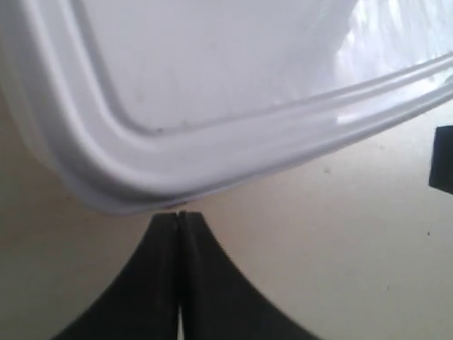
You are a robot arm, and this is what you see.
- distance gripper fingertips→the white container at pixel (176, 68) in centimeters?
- I'd put it at 4.8 centimeters.
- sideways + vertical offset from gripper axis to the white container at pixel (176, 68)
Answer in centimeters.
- You'd move 0.1 centimeters left and 4.8 centimeters up.
